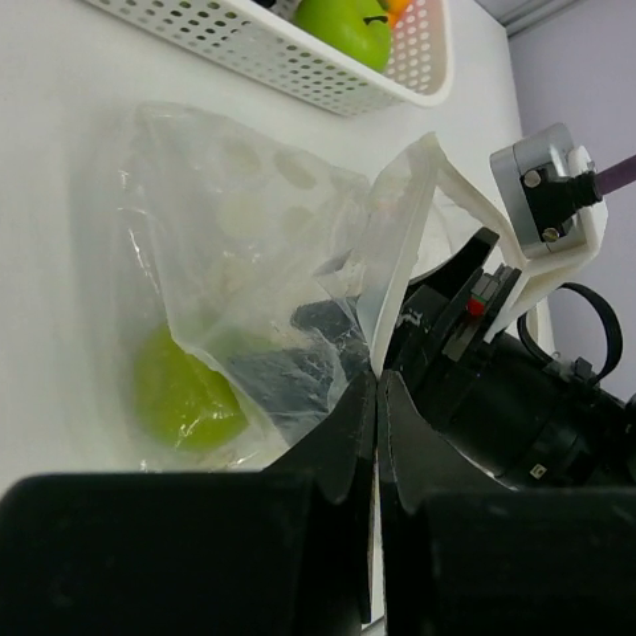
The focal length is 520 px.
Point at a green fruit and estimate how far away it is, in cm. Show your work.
Position in the image: (188, 407)
Opposite edges: (136, 361), (227, 440)
Size in the image = √((227 − 136)² + (440 − 361)²) = 121 px
Real size ≈ 7.2 cm
Depth = focal length × real size ÷ size in the image = 520 × 7.2 ÷ 121 = 30.9 cm
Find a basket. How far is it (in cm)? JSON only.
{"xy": [253, 40], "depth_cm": 32.7}
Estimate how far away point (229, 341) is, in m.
0.313
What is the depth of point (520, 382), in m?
0.207
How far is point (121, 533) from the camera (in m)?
0.032
